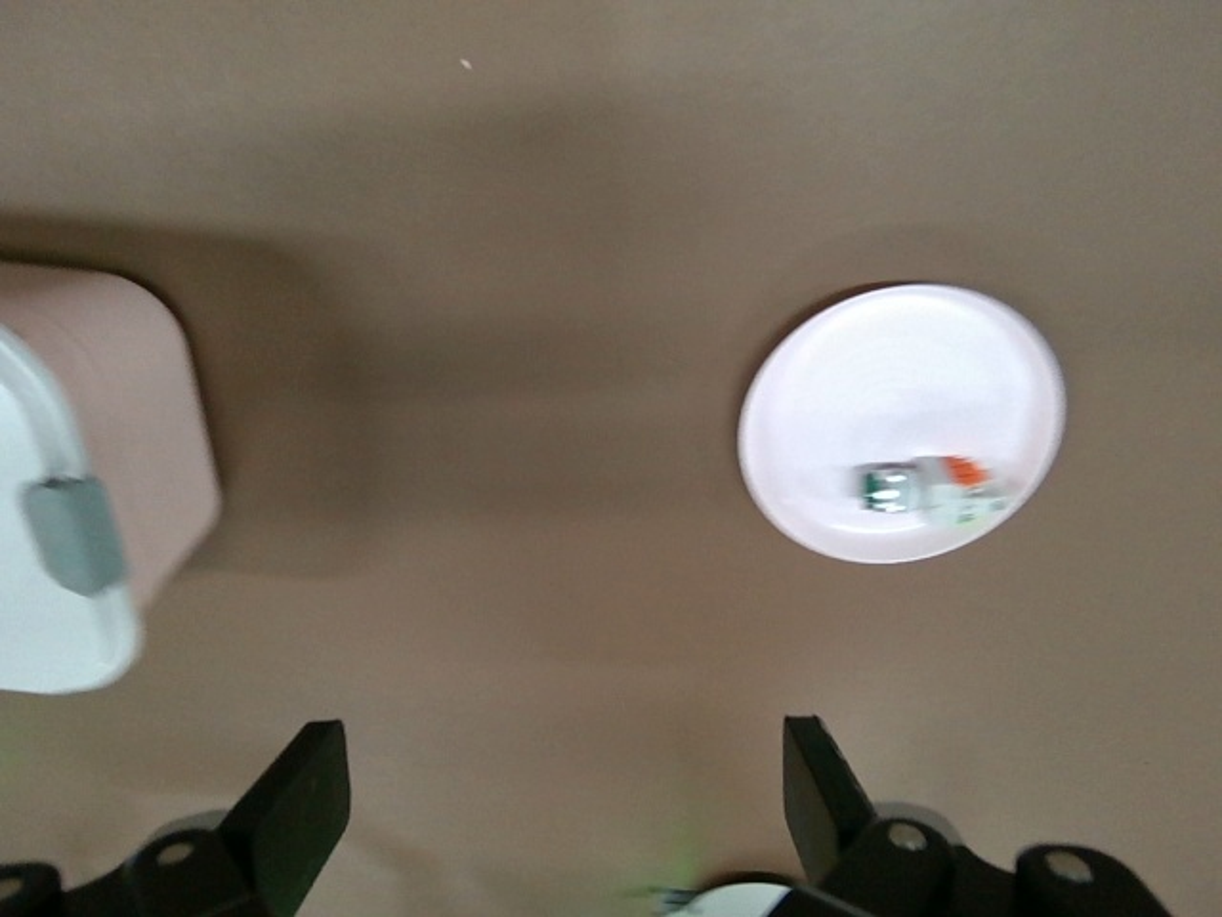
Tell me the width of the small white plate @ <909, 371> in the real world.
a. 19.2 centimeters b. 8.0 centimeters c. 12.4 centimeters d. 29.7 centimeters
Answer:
a
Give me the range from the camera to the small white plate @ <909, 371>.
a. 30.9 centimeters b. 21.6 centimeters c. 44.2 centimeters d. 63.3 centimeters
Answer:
c
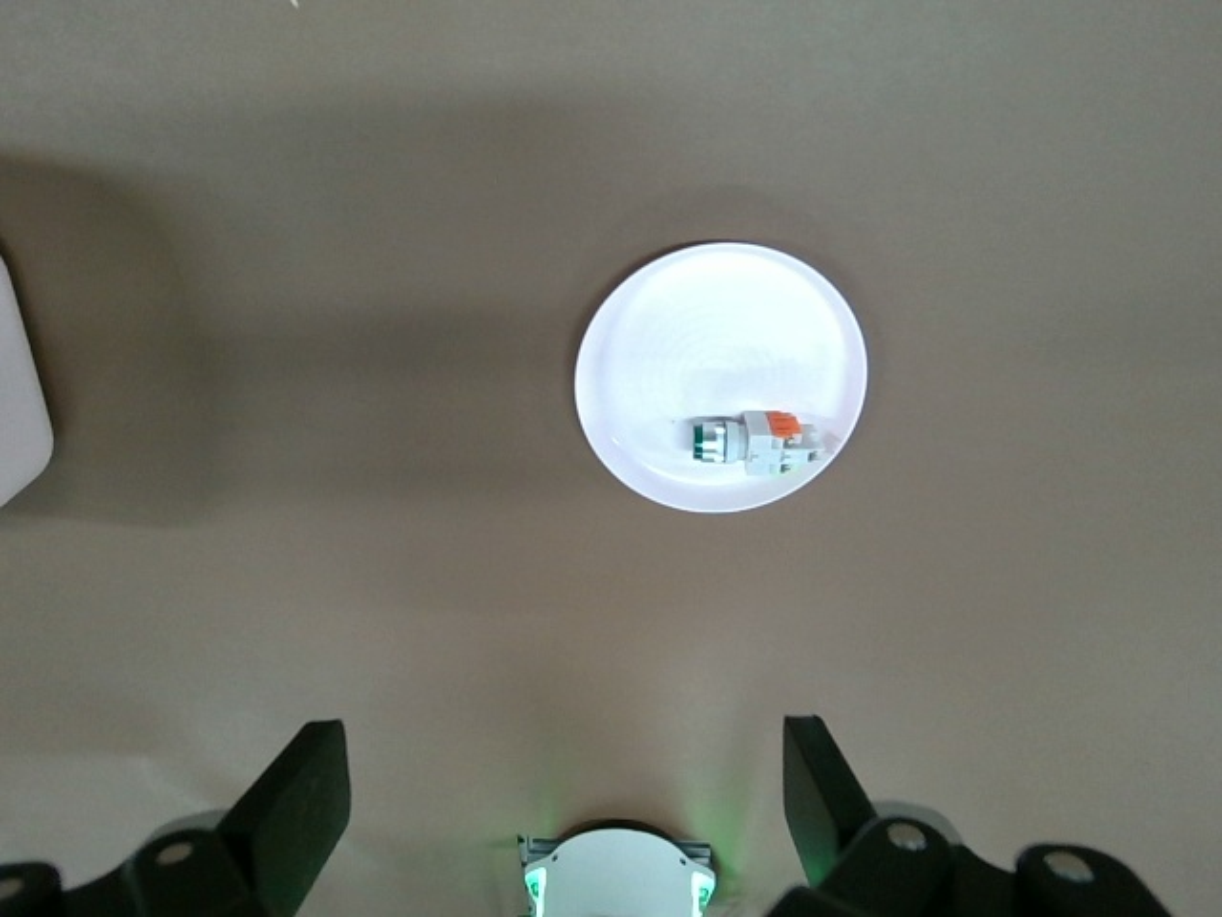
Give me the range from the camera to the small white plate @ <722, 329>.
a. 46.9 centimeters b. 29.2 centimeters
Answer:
a
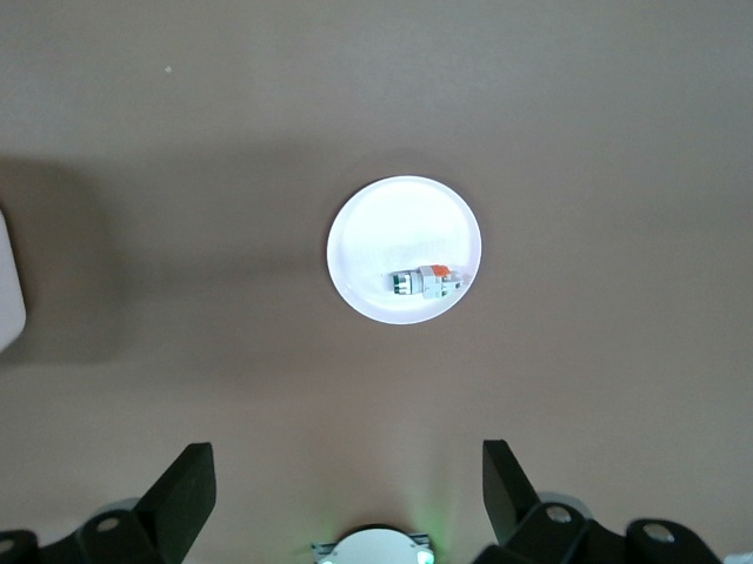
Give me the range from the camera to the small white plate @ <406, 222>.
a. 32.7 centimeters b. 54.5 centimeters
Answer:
b
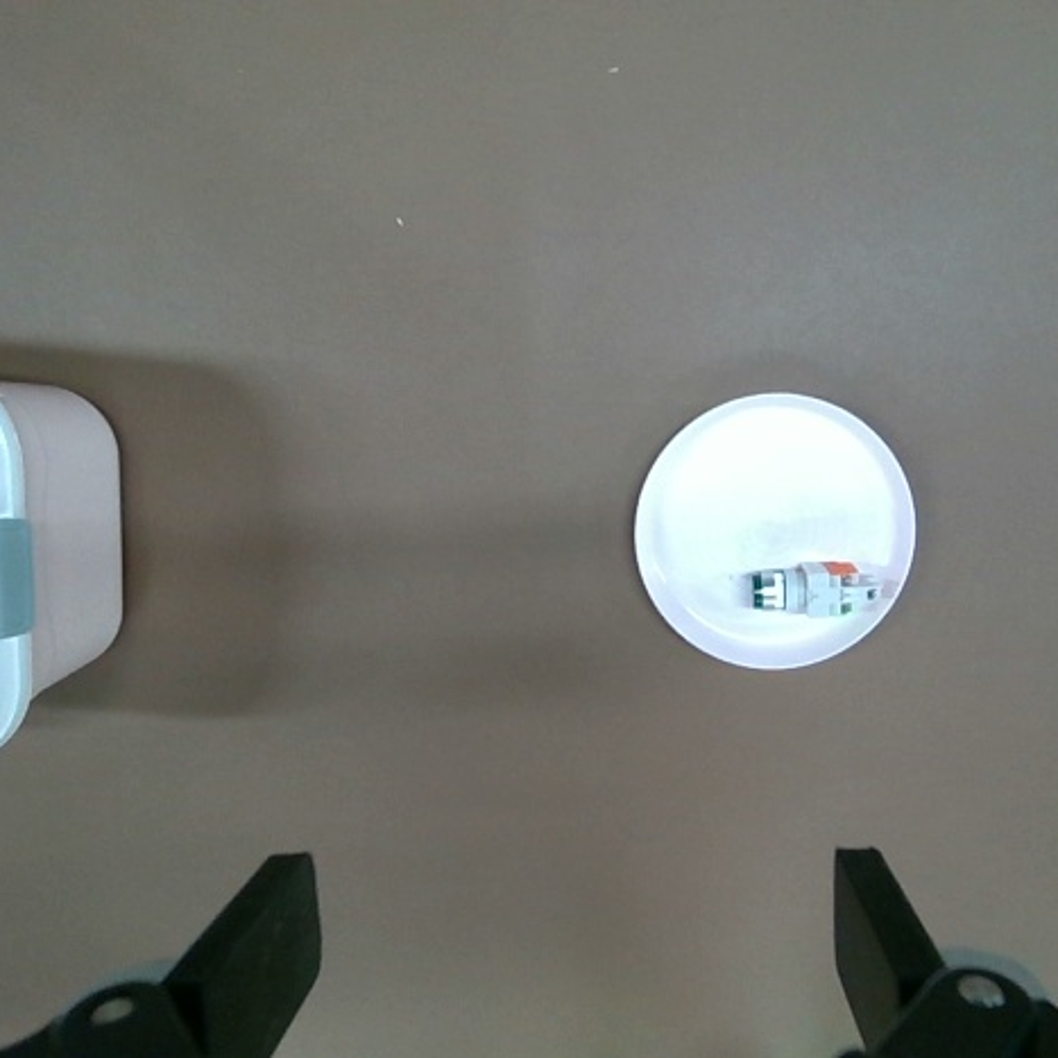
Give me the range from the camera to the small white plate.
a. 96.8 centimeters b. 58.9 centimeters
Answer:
b
